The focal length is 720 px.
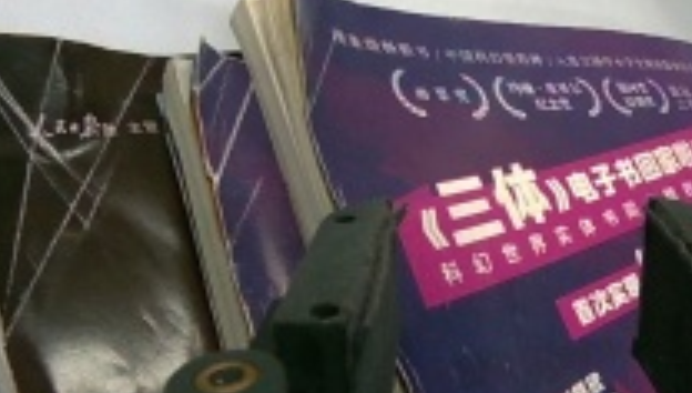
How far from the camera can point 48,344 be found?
129mm

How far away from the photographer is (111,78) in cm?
16.3

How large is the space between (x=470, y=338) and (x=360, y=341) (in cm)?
7.4

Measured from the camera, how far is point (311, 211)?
0.487 feet

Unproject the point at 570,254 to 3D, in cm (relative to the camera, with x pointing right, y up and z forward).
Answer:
(5.5, -1.4, 16.9)

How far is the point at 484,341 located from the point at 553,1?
166 millimetres

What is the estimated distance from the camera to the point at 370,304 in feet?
0.267

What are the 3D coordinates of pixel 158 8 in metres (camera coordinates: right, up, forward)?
(-0.045, 0.047, 0.189)

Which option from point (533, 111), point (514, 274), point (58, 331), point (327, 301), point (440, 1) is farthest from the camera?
point (440, 1)

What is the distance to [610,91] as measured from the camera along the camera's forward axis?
0.695 ft

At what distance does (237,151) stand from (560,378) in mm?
82

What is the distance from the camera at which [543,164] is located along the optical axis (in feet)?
0.597

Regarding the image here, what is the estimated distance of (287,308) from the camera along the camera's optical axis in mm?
77

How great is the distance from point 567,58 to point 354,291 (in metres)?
0.156

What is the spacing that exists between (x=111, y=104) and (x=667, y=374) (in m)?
0.122

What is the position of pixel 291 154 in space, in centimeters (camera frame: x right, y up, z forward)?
(-1.1, 0.9, 15.4)

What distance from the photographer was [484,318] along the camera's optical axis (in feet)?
0.489

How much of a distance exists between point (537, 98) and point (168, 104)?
97 mm

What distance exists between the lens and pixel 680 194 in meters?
0.200

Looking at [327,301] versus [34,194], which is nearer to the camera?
[327,301]

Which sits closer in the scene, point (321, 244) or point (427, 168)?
point (321, 244)

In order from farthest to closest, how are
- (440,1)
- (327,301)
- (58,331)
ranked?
(440,1)
(58,331)
(327,301)

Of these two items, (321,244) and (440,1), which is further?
(440,1)
